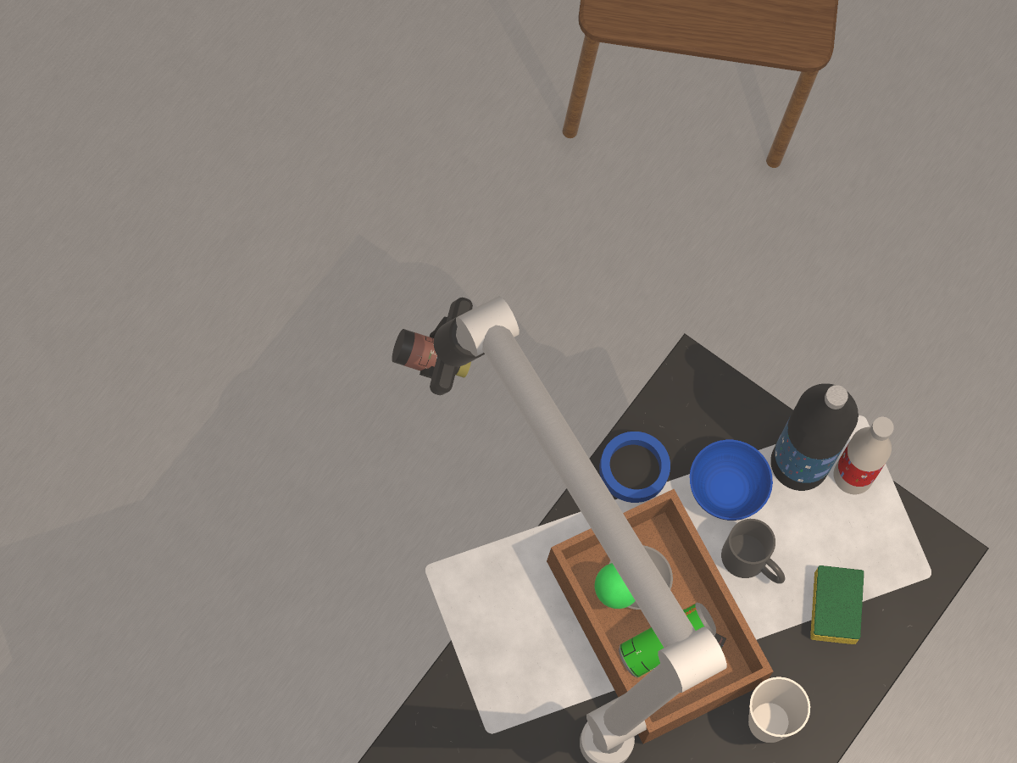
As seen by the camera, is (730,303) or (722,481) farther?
(730,303)

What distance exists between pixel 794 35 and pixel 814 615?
1.26m

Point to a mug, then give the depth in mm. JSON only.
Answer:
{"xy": [751, 551], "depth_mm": 4622}

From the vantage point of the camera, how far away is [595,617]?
4.50 meters

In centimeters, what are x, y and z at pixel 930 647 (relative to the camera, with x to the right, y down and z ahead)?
(74.1, 46.7, 558.1)

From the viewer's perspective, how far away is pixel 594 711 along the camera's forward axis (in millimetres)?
4374

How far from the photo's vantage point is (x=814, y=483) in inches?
182.59

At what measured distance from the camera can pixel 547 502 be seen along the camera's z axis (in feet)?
18.41

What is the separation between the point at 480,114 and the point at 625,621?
5.031ft

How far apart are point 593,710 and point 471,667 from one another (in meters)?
0.23

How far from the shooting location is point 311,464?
5601 millimetres

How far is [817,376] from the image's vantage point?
5727mm

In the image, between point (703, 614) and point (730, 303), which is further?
point (730, 303)

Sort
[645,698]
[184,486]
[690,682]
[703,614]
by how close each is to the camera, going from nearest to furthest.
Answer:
[690,682] → [645,698] → [703,614] → [184,486]

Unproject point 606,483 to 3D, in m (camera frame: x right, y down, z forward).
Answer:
(0.143, 0.149, 4.624)

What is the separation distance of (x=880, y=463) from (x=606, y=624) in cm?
45.5

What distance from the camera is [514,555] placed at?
4.60m

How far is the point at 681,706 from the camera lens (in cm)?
454.1
